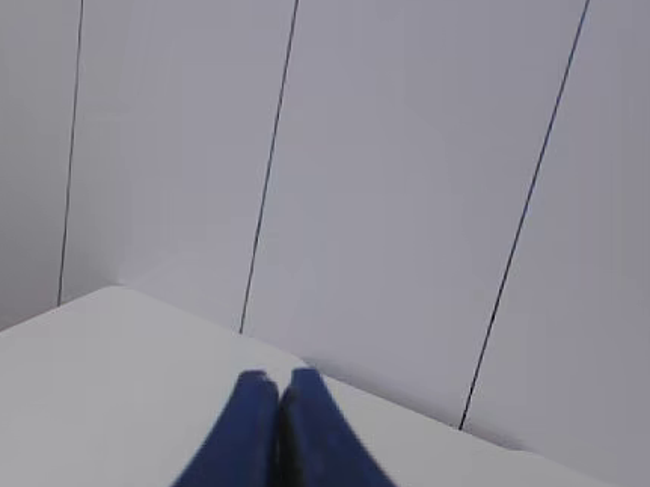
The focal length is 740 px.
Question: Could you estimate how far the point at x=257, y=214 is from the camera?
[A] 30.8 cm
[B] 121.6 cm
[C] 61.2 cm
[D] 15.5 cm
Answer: [B] 121.6 cm

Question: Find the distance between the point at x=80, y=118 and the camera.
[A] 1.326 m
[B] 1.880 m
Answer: [A] 1.326 m

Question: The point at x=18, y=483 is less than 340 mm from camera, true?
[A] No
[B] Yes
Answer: [A] No

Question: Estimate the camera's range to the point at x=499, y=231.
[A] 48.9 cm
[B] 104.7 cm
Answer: [B] 104.7 cm

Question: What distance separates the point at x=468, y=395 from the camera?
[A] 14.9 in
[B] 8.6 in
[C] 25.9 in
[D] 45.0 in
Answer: [D] 45.0 in

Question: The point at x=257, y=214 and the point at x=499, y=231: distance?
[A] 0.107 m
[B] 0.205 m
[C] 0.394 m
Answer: [C] 0.394 m

